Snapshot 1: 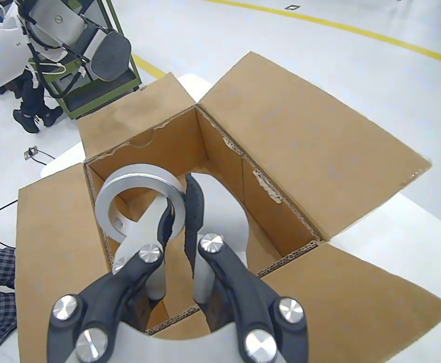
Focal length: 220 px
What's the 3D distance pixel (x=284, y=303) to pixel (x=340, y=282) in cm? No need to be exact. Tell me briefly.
roughly 13 centimetres
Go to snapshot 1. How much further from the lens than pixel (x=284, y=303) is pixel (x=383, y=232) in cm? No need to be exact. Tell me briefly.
Roughly 33 centimetres farther from the camera.
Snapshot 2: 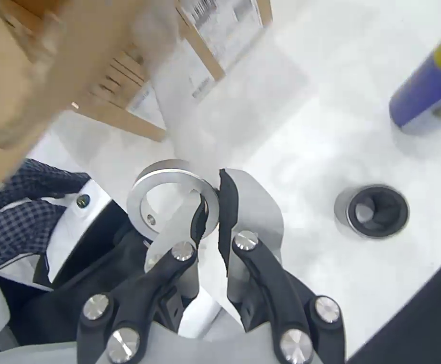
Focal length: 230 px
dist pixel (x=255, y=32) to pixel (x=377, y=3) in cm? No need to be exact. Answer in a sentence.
It comes to 16 centimetres.
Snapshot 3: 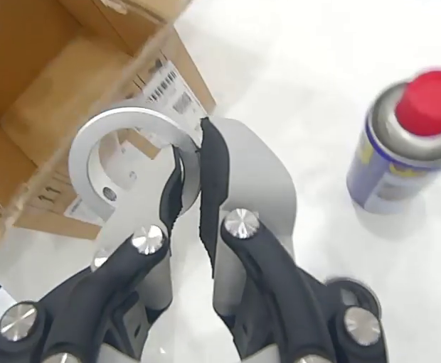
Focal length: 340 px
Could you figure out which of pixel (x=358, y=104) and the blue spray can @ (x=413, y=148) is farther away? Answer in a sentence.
Pixel (x=358, y=104), it's more distant.
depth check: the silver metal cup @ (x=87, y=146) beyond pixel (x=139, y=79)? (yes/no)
No.
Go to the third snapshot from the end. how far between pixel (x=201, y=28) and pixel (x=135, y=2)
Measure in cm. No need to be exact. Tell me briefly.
roughly 173 centimetres
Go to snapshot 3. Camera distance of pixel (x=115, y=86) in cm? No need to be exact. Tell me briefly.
About 28 centimetres from the camera.
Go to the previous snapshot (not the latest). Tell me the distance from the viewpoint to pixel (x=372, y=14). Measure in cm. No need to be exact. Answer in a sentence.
It's 27 centimetres away.
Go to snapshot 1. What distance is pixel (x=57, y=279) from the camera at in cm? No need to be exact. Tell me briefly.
24 centimetres or so.
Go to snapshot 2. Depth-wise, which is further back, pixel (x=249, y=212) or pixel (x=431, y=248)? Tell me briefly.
pixel (x=431, y=248)
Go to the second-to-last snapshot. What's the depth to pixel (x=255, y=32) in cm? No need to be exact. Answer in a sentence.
It's about 30 centimetres away.
